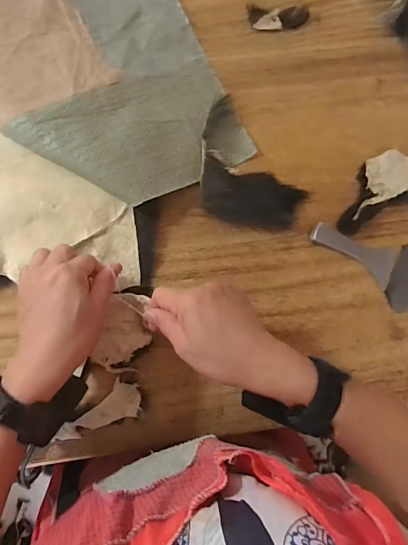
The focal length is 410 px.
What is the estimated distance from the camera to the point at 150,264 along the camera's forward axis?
0.45m

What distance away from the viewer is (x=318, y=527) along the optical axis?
0.840 feet

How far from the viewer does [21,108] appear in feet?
1.35

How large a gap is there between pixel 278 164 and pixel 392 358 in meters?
0.26

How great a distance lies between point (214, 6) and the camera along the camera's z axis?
0.49m

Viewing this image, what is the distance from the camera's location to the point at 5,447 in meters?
0.31

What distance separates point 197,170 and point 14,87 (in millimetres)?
213

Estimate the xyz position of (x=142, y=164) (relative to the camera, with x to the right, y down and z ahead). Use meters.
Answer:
(-0.068, -0.117, 0.438)

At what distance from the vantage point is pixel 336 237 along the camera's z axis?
0.48 metres

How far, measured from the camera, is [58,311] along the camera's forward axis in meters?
0.34

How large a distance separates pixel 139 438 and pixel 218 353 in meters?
0.16

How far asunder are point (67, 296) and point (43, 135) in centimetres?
18.5

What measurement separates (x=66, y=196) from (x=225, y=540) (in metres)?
0.35

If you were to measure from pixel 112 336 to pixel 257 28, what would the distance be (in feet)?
1.31

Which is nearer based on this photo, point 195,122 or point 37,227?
point 37,227

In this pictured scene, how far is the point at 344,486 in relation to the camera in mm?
335

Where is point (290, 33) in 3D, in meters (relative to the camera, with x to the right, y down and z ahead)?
(0.101, -0.286, 0.510)

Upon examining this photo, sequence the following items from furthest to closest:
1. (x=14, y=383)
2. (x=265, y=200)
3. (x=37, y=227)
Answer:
(x=265, y=200) → (x=37, y=227) → (x=14, y=383)

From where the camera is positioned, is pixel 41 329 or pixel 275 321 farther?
pixel 275 321

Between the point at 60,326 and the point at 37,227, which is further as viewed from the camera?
the point at 37,227

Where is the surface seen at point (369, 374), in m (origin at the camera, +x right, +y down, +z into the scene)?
(0.188, 0.118, 0.485)

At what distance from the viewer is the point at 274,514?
0.854 feet

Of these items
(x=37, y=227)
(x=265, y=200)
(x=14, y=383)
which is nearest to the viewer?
(x=14, y=383)
